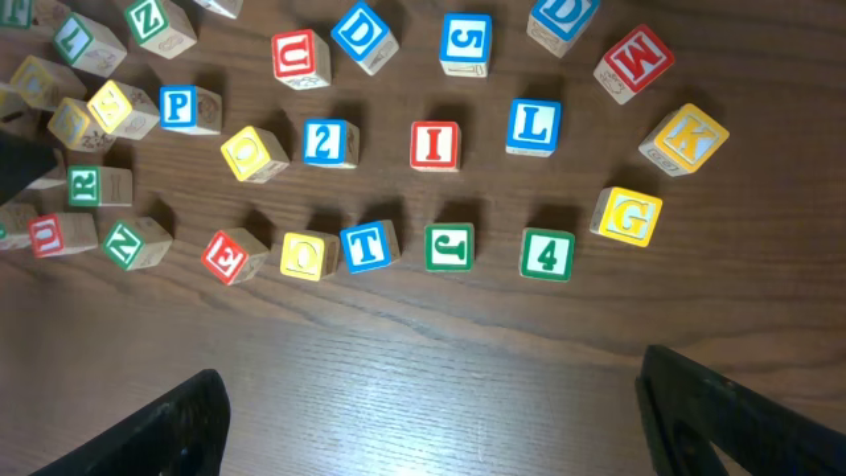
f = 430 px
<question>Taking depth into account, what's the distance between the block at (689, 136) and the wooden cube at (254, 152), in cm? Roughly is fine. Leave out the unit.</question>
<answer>28</answer>
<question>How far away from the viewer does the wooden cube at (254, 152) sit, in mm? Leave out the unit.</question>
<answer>299</answer>
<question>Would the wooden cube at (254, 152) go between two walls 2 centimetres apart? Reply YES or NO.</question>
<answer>NO</answer>
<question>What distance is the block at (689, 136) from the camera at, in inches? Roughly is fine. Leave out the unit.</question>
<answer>10</answer>
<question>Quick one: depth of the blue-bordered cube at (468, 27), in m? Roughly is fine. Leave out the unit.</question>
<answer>0.27</answer>
